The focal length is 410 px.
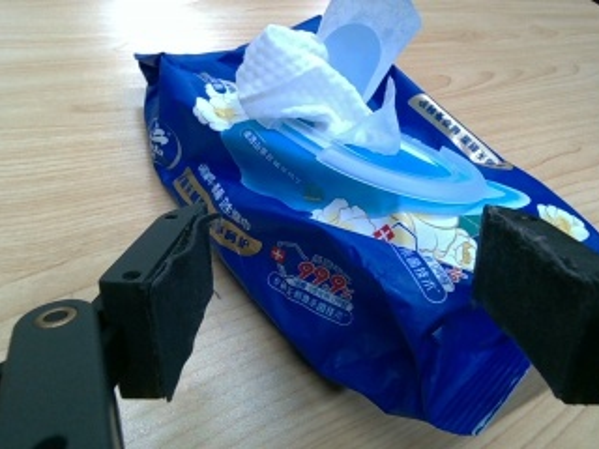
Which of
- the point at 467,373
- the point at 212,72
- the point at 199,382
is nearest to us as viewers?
the point at 467,373

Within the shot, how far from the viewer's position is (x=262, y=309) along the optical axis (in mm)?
148

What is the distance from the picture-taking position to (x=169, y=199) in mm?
181

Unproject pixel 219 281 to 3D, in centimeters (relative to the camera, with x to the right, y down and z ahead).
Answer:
(-3.1, 2.2, 15.9)

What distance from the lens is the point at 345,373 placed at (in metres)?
0.128

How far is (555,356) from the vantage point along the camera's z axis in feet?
0.232

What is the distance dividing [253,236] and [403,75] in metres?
0.120

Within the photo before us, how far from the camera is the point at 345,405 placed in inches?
5.47

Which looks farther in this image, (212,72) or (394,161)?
(212,72)

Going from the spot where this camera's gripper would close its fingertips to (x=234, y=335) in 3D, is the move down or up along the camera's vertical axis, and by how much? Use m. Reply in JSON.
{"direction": "down", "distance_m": 0.038}

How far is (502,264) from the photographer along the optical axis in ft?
0.277

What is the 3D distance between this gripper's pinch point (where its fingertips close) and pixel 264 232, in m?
0.033

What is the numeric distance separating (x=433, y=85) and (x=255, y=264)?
22.4cm

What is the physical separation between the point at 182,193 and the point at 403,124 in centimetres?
11.2

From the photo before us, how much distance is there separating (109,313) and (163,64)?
14.0 cm

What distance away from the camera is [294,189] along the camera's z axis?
0.141m

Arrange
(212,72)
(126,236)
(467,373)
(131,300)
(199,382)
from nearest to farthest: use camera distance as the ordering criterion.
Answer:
(131,300) < (467,373) < (199,382) < (126,236) < (212,72)

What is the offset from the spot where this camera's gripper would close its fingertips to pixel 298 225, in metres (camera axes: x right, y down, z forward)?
(-0.011, -0.002, 0.015)

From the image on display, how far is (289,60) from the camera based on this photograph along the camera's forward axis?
0.450 feet

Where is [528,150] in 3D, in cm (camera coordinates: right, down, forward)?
(15.2, -4.9, 26.7)

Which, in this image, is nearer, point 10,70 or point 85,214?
point 85,214

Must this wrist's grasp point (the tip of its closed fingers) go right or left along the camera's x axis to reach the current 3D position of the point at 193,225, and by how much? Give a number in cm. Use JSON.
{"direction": "left", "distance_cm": 3.4}

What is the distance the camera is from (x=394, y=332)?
0.115 meters

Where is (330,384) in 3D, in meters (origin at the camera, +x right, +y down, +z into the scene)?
(0.011, 0.056, 0.142)

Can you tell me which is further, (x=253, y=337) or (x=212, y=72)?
(x=212, y=72)

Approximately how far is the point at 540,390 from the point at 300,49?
0.157 meters

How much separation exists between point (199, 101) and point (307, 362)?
0.109 meters
